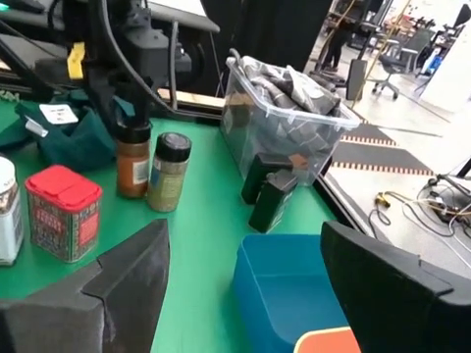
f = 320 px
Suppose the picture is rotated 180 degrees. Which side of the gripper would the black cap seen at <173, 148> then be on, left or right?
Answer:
Right
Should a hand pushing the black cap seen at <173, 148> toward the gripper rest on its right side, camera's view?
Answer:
No
